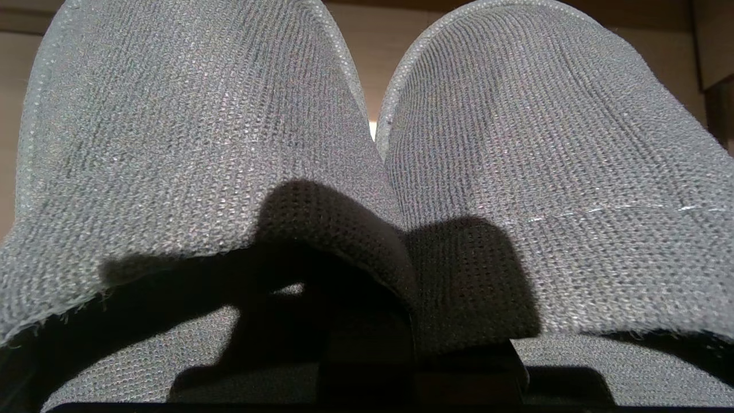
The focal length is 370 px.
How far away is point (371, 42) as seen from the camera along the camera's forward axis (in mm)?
741

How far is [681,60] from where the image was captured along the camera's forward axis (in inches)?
28.68

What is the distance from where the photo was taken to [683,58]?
2.392ft

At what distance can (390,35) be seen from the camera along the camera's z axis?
29.27 inches

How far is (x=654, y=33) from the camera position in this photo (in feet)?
2.428

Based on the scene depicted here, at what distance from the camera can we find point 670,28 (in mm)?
742

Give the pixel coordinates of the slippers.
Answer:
(367, 144)

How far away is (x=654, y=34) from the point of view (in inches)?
29.14
